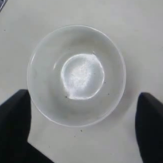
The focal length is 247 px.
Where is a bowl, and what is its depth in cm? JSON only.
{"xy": [76, 76], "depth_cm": 35.2}
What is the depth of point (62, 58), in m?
0.357
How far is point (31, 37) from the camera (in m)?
0.388
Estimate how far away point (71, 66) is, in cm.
35.6
